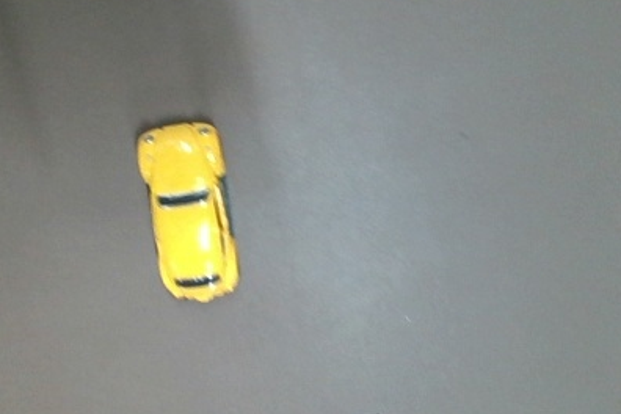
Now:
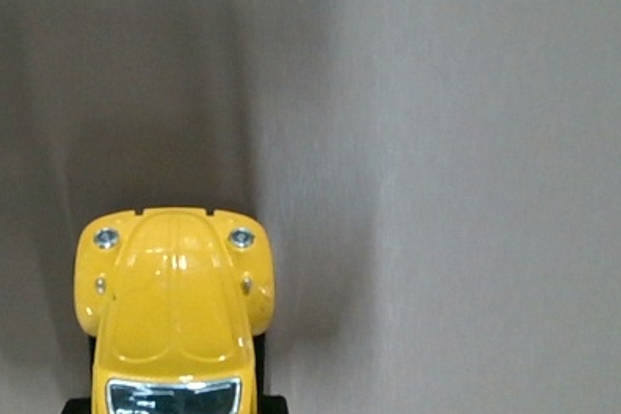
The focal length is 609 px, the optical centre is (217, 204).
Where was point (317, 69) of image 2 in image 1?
[300, 406]
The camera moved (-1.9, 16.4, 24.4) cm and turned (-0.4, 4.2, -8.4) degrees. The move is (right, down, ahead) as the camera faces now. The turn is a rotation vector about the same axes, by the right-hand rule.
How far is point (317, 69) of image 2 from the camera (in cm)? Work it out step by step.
Same point in image 1: (300, 406)
Lens distortion: small
With the camera's turn undone = (300, 406) rotated by (0.4, -4.2, 8.4) degrees = (225, 407)
Disparity in y = 407 - 69 = 338 px
Pixels from centre = 407 - 204 = 203 px
Depth = (focal length · move down - pixels from centre · move ahead) / disparity = (609 · 16.4 - 203 · 24.4) / 338 = (9987.6 - 4953.2) / 338 = 5034.4 / 338 = 14.9 cm
